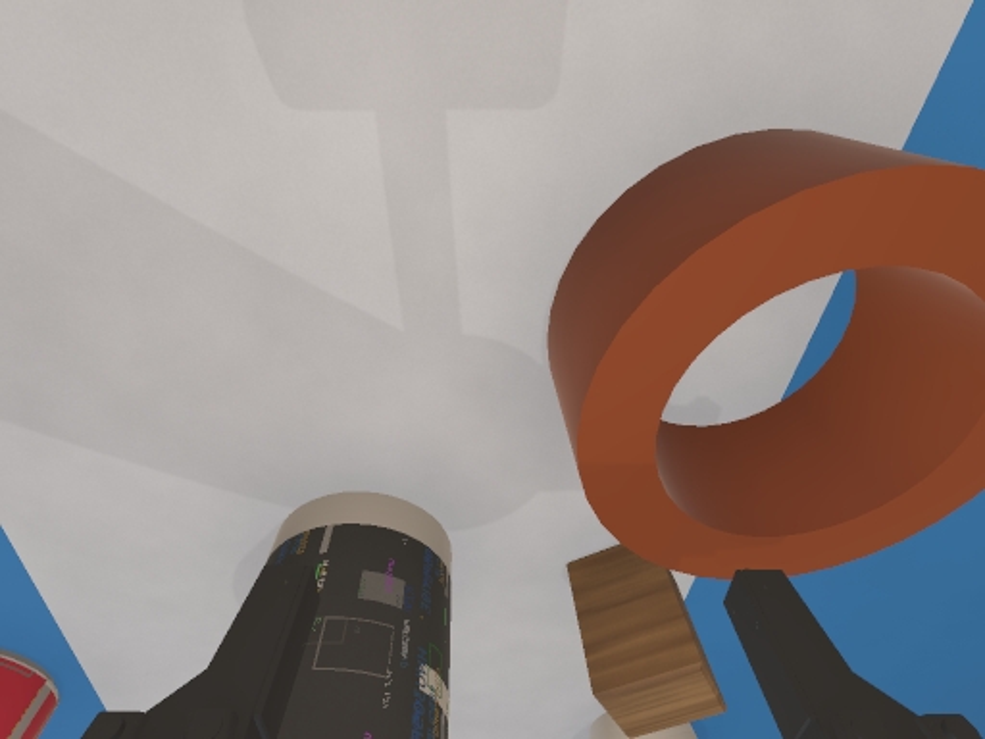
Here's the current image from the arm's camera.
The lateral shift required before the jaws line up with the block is 0.044 meters right.
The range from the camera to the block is 0.174 meters.
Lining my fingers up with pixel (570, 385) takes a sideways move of 0.012 meters right.
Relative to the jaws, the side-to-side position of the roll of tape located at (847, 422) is 0.099 meters right.
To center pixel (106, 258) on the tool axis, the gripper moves 0.110 meters left and 0.053 meters up.
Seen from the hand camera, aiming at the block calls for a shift down.
